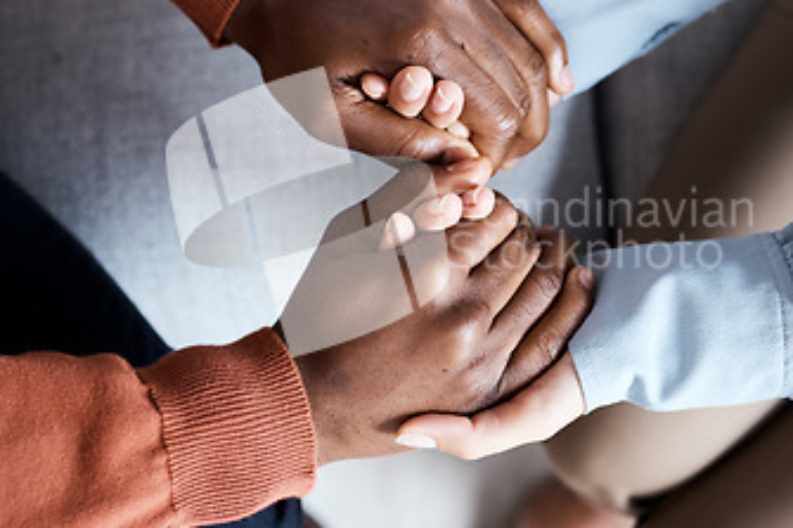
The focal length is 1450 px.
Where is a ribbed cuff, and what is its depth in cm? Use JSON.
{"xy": [233, 427], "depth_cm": 71.1}
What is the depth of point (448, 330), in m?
0.757
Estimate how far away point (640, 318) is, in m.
0.765
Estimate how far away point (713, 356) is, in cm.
75.9
